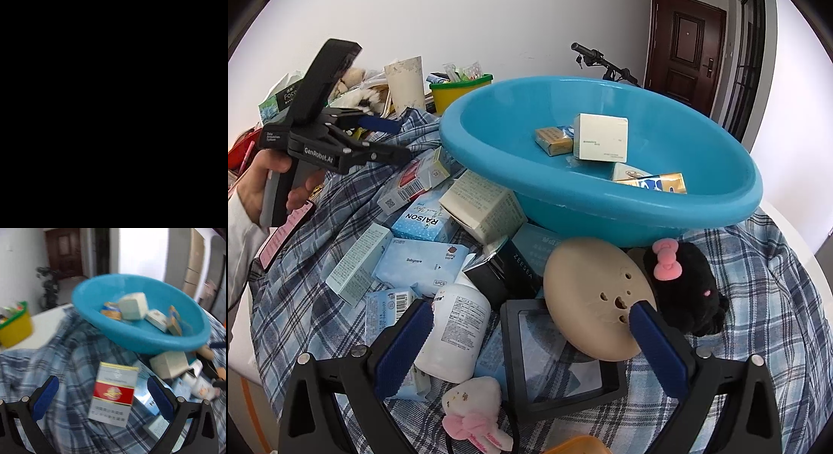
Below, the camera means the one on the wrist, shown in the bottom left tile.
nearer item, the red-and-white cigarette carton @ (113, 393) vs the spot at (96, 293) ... The red-and-white cigarette carton @ (113, 393)
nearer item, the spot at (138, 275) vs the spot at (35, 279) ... The spot at (138, 275)
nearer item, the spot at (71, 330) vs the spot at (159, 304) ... The spot at (71, 330)
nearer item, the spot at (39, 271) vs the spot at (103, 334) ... The spot at (103, 334)
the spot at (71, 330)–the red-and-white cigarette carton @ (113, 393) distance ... 17.7 cm
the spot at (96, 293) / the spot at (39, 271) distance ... 60.1 cm
